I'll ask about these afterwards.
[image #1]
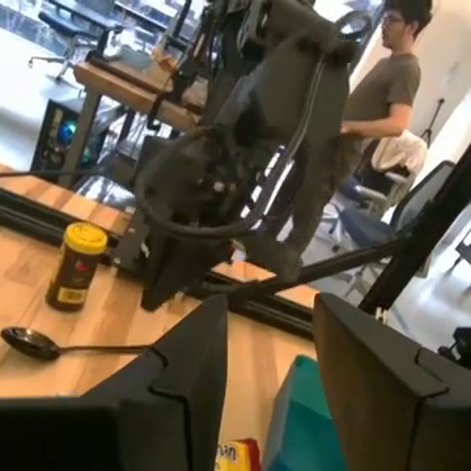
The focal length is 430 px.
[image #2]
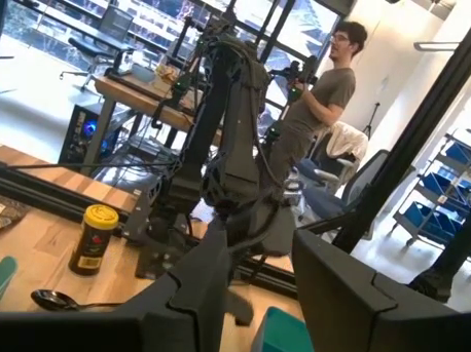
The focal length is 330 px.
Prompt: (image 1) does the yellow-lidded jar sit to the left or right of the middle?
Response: left

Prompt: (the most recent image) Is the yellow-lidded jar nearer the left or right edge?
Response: left

